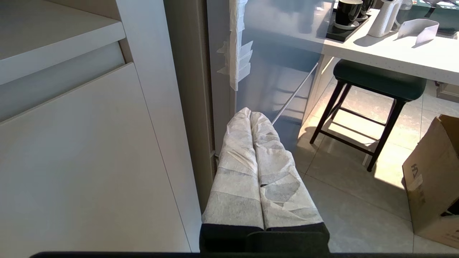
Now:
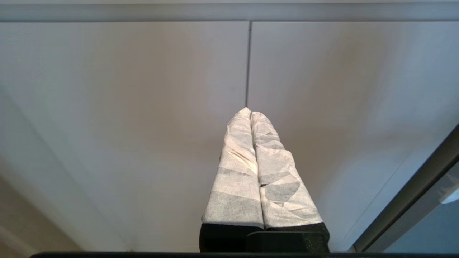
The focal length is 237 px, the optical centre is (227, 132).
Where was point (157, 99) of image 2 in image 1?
out of view
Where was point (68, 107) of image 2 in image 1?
out of view
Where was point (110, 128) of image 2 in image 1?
out of view
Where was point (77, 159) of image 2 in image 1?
out of view
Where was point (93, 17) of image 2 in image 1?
out of view
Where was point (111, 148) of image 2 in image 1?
out of view
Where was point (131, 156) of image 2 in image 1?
out of view
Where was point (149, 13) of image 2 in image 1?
out of view
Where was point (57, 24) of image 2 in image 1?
out of view
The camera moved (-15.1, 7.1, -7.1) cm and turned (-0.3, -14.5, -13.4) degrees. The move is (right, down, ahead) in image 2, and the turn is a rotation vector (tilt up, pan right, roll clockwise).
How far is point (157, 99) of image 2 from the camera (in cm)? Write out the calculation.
In image 1: out of view, so can't triangulate
Depth by eye ≈ 48.8 cm
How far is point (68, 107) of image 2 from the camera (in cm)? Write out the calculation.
In image 1: out of view, so can't triangulate
Depth by eye ≈ 49.2 cm
